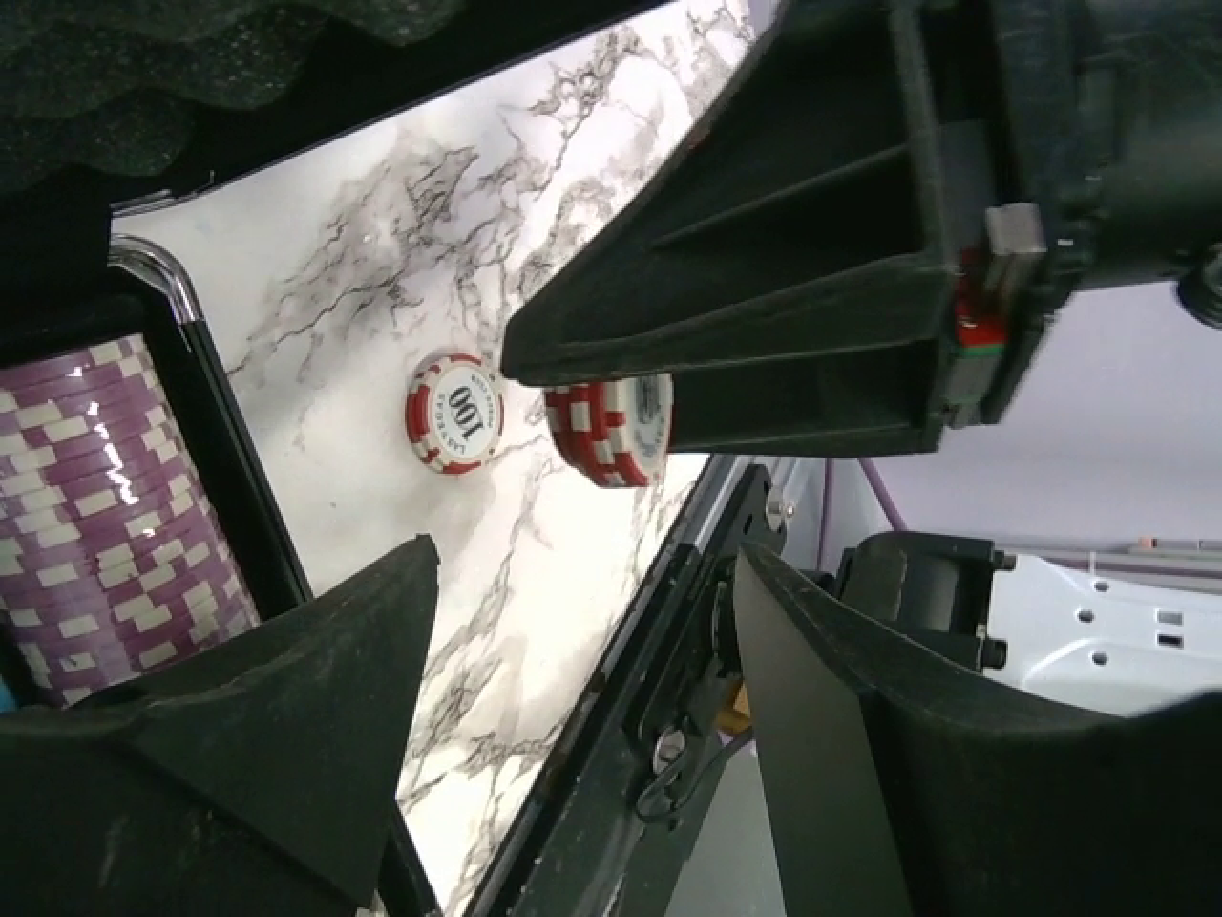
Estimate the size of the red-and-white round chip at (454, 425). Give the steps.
Actual size: about 4.0 cm
Edges: (454, 354), (454, 472)
Size in the image = 472 - 354 = 118 px
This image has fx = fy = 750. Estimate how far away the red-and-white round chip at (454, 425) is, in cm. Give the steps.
Depth = focal length * actual size / size in the image = 750 * 4.0 / 118 = 25.4 cm
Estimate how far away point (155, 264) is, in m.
0.15
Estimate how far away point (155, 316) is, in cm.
14.8
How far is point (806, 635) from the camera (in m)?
0.10
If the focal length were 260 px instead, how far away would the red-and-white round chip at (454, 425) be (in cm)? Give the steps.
Depth = focal length * actual size / size in the image = 260 * 4.0 / 118 = 8.8 cm
